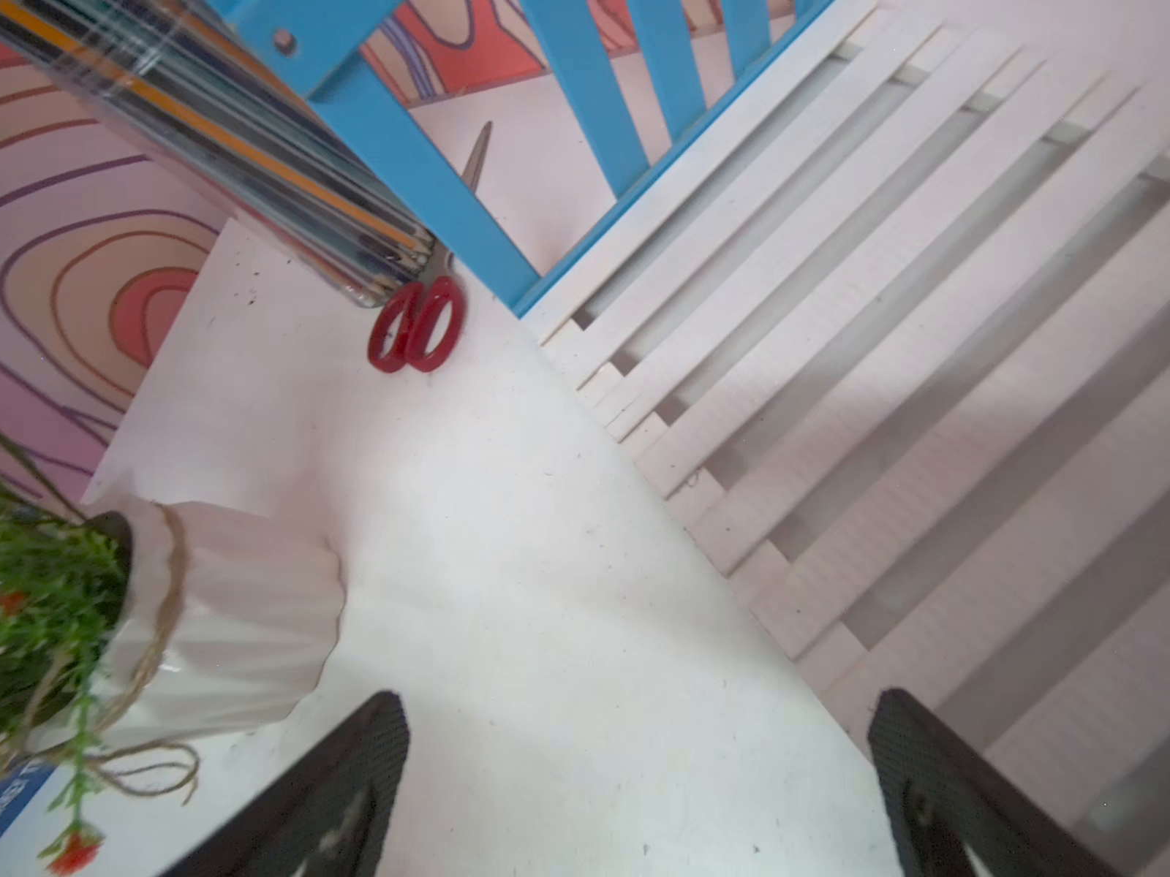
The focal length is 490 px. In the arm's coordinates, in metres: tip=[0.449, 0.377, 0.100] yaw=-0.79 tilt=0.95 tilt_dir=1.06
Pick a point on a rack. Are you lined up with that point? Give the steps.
Rack: pixel (953, 341)
Where the gripper would land if it went straight down: (733, 702)
Error right in the picture ≈ 0.085 m
Error up in the picture ≈ 0.102 m
Picture right, in the arm's axes = (cos(yaw), sin(yaw)) = (cos(-0.79), sin(-0.79)) = (0.704, -0.710)
Picture up, in the arm's axes = (-sin(yaw), cos(yaw)) = (0.710, 0.704)
Move = error right × picture right + error up × picture up = 0.085 × (0.704, -0.710) + 0.102 × (0.710, 0.704) = (0.132, 0.011) m
New position = tip + move = (0.449, 0.377) + (0.132, 0.011) = (0.581, 0.388) m
Length of the move = √(0.132² + 0.011²) = 0.132 m
Lined up (within 0.02 m)? 0.132 ≥ 0.02, so no
